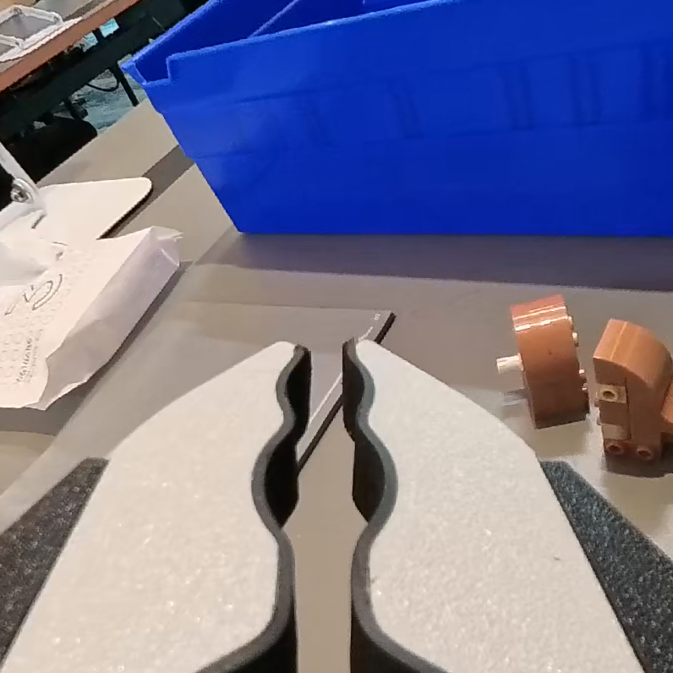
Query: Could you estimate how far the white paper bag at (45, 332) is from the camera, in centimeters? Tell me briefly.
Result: The z-distance from the camera to the white paper bag at (45, 332) is 32.9 cm.
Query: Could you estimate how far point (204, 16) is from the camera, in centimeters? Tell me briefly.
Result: The z-distance from the camera to point (204, 16) is 37.5 cm.
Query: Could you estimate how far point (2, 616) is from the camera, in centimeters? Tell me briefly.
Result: The z-distance from the camera to point (2, 616) is 6.9 cm.
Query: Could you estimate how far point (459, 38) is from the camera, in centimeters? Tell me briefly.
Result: The z-distance from the camera to point (459, 38) is 24.4 cm.
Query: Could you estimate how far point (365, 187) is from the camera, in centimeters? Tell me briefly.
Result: The z-distance from the camera to point (365, 187) is 32.2 cm.
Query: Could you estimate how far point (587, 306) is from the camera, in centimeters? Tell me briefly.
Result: The z-distance from the camera to point (587, 306) is 25.4 cm.
